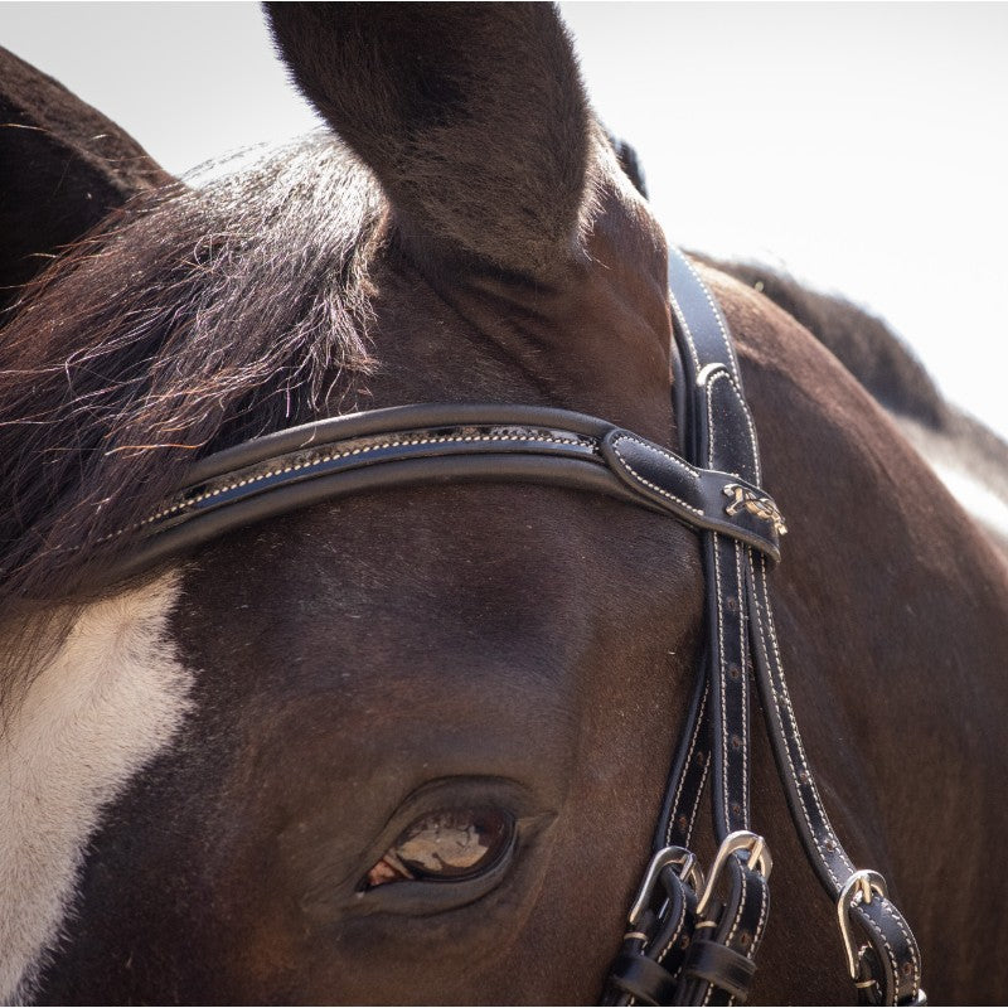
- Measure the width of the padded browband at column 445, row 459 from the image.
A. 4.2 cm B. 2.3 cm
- B
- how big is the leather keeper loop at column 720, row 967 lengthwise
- 1.9 cm
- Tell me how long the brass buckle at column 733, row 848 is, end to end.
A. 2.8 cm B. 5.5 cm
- A
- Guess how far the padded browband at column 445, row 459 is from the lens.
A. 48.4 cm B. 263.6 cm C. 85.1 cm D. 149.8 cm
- A
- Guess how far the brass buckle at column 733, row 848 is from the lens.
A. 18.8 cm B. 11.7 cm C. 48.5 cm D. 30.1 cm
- C
